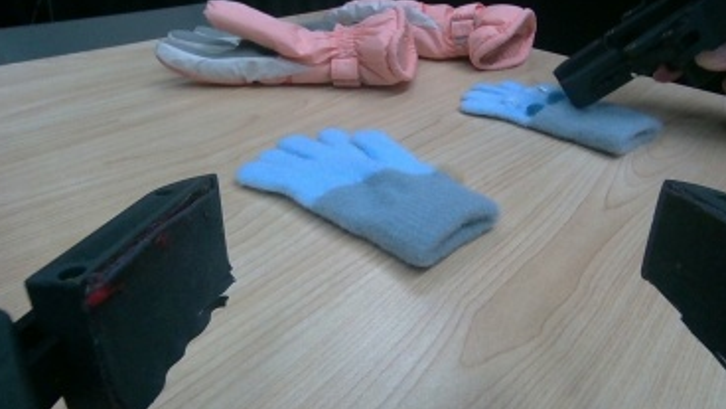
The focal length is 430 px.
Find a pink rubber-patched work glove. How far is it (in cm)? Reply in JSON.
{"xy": [480, 32], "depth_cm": 38.8}
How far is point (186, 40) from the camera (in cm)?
35.3
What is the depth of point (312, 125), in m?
0.298
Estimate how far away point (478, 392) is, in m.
0.138
